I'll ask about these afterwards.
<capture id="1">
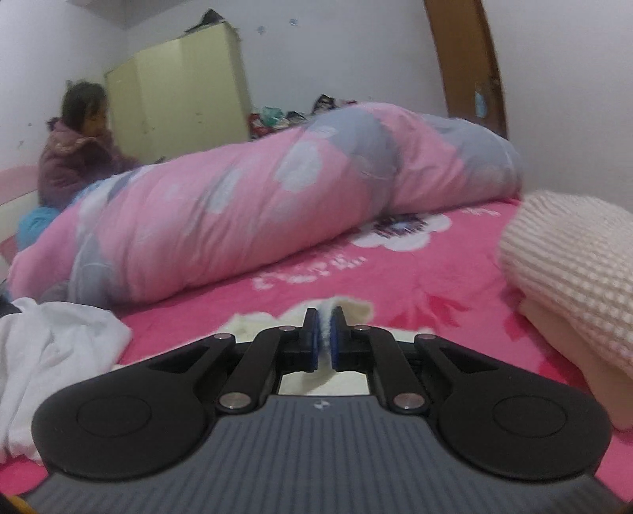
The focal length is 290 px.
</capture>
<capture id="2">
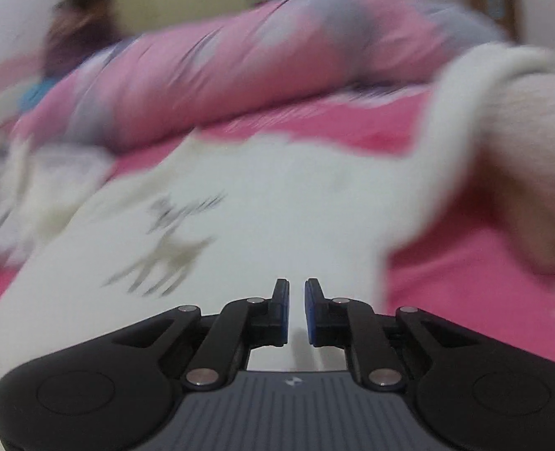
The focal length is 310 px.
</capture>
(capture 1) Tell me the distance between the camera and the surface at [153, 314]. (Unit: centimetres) 50.9 cm
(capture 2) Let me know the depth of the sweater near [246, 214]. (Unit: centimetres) 30.6 cm
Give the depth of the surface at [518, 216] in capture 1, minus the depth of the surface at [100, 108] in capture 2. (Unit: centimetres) -24.4 cm
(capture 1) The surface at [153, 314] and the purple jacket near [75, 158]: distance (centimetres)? 63.3 cm
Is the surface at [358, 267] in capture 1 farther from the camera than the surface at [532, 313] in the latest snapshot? yes
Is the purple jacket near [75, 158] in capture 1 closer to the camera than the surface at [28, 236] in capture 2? no
